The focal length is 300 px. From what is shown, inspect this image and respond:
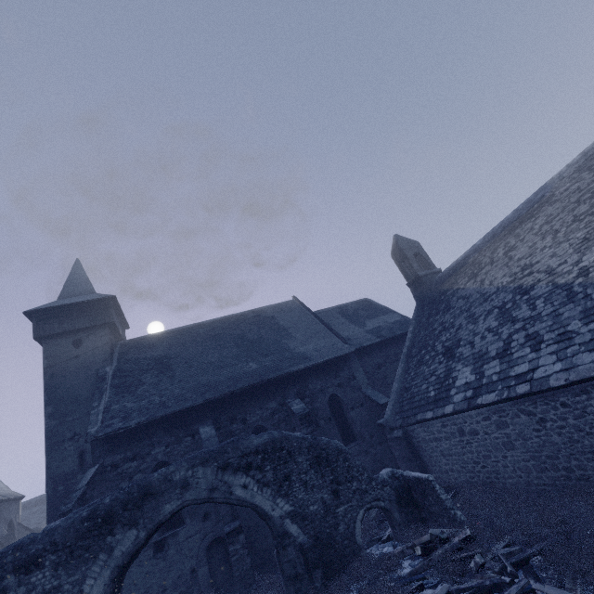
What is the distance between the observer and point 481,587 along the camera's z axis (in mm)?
6004

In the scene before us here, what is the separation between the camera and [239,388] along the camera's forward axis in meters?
14.5

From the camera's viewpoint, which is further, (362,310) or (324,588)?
(362,310)

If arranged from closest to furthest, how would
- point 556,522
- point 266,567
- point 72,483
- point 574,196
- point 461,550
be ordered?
point 556,522, point 461,550, point 574,196, point 266,567, point 72,483

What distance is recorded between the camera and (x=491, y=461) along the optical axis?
981 centimetres

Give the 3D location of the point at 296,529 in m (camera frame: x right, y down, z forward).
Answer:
(-0.01, 7.04, 8.99)

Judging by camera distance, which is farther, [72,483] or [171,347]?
[171,347]

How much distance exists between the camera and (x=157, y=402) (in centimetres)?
1409

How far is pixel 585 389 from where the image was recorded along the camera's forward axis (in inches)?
280

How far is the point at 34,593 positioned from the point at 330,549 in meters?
7.74

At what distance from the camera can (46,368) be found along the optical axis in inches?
612

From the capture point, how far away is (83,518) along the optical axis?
8.27m

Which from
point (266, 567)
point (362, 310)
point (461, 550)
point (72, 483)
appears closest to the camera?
point (461, 550)

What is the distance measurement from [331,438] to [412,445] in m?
3.85

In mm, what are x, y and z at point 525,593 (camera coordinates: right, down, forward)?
(4264, 5527, 5535)

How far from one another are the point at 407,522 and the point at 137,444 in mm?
10966

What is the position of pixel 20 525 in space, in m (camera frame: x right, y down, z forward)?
(-18.07, 14.97, 19.44)

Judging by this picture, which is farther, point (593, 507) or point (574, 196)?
point (574, 196)

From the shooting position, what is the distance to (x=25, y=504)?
31531mm

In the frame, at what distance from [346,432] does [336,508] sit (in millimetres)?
6347

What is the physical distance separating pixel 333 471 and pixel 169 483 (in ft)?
17.0

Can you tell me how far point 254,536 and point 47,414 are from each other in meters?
11.5

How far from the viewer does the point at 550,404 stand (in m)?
7.84
